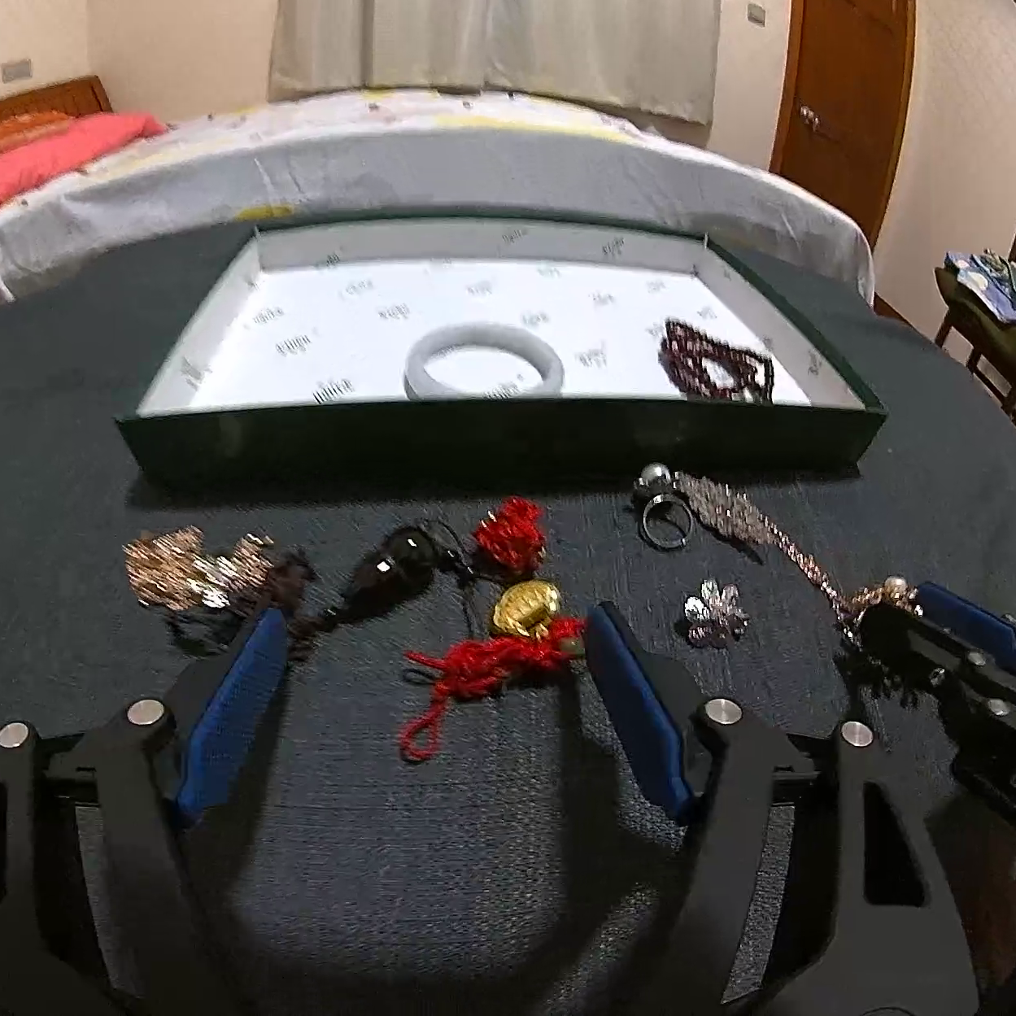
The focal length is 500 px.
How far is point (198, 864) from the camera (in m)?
0.087
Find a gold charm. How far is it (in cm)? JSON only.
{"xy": [525, 610], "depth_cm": 13.3}
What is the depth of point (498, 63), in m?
1.302
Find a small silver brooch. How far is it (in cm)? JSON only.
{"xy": [714, 617], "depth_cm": 12.8}
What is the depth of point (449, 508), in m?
0.169
